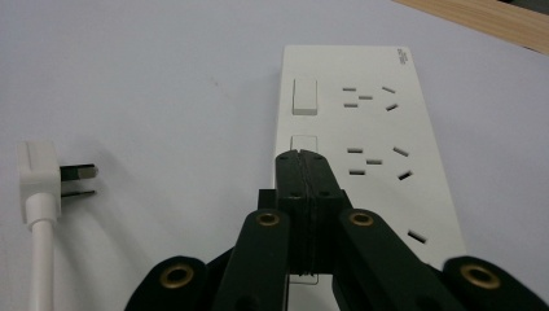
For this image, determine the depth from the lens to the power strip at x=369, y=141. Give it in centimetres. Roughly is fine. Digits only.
15
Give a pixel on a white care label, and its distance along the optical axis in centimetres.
no white care label visible
